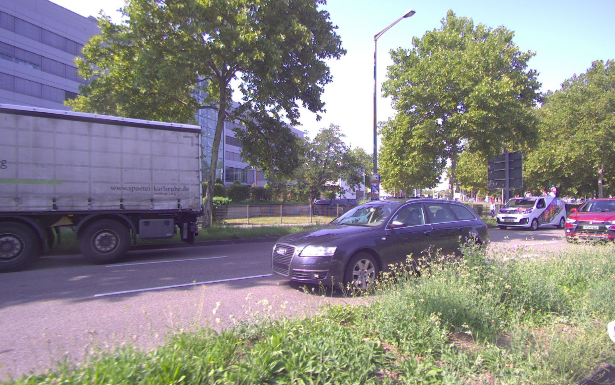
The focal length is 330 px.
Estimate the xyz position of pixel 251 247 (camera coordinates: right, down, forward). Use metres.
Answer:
(-1.77, 1.68, 10.40)

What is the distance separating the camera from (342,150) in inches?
1308

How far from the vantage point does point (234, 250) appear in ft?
31.5

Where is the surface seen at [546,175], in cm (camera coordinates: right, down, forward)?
(2604, -175, 3541)

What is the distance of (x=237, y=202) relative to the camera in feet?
105

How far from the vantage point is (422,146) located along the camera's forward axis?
931 inches

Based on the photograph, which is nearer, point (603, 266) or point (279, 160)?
point (603, 266)

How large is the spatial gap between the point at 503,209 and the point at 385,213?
585 inches

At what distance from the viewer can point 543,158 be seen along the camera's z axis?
33459mm

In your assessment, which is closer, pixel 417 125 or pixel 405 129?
pixel 417 125

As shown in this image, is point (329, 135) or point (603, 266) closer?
point (603, 266)

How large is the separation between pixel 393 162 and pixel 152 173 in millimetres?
20052

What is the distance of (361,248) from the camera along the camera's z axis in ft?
16.8

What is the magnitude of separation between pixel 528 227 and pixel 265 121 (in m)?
15.5

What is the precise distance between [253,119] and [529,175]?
1656 inches

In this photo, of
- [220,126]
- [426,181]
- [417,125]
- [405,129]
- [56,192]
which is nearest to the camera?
[56,192]

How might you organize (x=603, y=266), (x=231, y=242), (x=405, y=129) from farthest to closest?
(x=405, y=129) > (x=231, y=242) > (x=603, y=266)

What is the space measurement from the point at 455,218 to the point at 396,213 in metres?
1.22

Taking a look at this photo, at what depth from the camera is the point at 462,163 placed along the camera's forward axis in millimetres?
42694

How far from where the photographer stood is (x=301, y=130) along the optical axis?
33.6m

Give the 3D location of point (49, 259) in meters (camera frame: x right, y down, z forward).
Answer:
(-6.47, 1.61, 8.18)

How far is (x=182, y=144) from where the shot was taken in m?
8.83

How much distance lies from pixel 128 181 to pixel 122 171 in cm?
26
